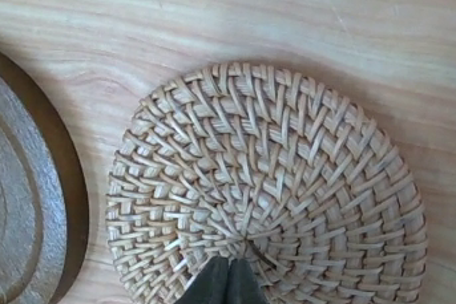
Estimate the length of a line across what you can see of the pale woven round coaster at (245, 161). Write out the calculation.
Physical span ≈ 9.2 cm
Edges: (113, 168), (426, 240)
Apparent span = sqrt((426 - 113)^2 + (240 - 168)^2) = 321 px
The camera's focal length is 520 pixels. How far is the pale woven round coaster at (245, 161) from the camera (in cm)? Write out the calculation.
Depth = focal length * physical span / apparent span = 520 * 9.2 / 321 = 14.9 cm
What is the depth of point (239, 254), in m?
0.15
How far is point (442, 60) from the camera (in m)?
0.12
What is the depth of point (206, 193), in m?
0.15
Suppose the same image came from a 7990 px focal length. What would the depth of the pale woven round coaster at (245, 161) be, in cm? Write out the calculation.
Depth = focal length * physical span / apparent span = 7990 * 9.2 / 321 = 229.0 cm
